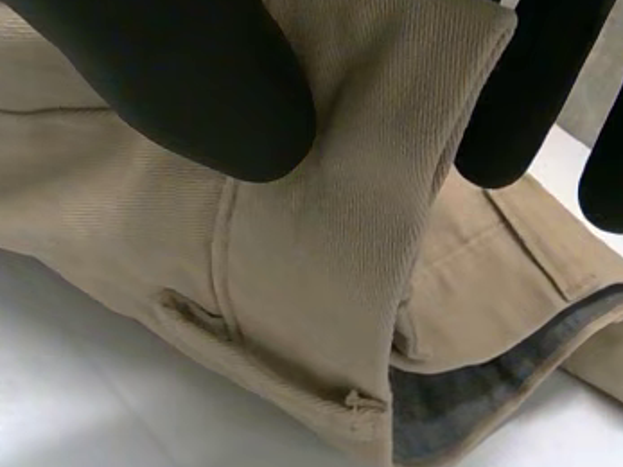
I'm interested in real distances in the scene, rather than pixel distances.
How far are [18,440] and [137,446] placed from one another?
0.026 m

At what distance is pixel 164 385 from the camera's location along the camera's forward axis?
7.80 inches

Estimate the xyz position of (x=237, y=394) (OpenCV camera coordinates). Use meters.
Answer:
(-0.020, 0.045, 0.206)

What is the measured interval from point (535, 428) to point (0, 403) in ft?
0.584

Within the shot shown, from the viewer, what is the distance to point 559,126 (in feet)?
2.128

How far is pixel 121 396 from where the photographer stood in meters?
0.190

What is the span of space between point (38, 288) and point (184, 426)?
57 millimetres

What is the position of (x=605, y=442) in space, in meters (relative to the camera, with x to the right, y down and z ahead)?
(0.115, 0.082, 0.267)

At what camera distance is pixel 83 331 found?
0.659 ft

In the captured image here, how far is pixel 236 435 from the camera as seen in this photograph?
0.640 ft

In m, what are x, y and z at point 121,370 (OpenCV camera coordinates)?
(-0.050, 0.036, 0.196)

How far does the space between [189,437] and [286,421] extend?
0.030 meters

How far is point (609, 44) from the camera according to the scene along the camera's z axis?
0.605m

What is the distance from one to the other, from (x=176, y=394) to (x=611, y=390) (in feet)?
0.609

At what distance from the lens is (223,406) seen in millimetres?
200

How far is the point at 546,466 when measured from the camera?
0.795 feet

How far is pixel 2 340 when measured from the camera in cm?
19.0
